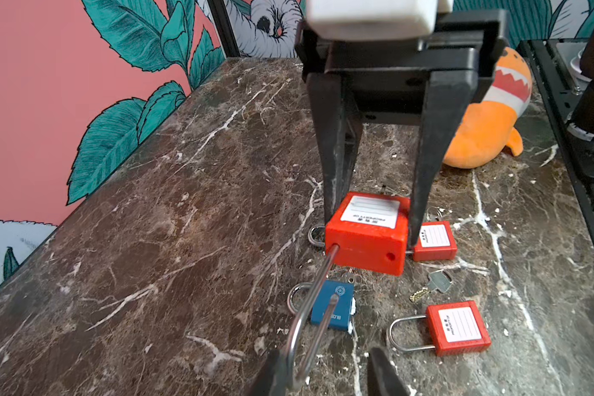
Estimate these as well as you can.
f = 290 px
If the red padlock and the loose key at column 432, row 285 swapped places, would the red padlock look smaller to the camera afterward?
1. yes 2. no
1. yes
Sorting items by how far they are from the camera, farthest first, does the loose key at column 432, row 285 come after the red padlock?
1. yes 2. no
2. no
